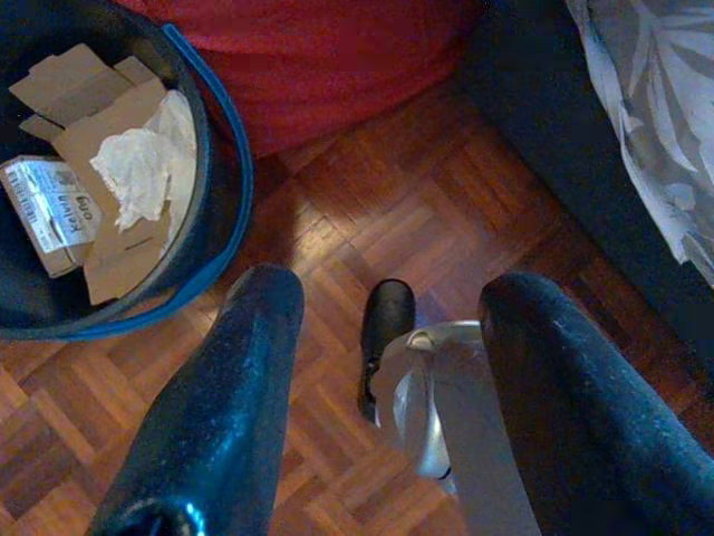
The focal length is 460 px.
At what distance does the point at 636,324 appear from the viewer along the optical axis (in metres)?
0.618

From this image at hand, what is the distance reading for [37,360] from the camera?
24.40 inches

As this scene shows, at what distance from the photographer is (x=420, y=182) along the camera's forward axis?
24.63 inches

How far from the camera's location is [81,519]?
61.4 centimetres

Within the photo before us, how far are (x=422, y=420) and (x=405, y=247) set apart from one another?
351mm

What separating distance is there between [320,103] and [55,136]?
294 mm

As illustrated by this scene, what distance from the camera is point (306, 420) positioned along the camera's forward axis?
620mm

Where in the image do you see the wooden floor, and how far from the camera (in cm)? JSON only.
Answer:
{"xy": [447, 212], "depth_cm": 62.5}

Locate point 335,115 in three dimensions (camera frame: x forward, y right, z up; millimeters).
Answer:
(547, -25, 187)

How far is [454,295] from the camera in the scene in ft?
2.046

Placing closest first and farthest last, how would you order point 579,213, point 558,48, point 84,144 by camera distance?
point 558,48 < point 84,144 < point 579,213

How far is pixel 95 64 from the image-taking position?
1.401ft

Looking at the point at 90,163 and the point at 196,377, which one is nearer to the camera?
the point at 196,377

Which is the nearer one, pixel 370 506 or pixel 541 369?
pixel 541 369

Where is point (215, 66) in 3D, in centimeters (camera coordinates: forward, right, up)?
(39.0, -12.3, 17.7)

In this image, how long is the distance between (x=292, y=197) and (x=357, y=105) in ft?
0.510

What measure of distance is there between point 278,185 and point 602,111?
1.324ft

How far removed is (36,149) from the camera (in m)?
0.487

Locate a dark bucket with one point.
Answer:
[223,189]
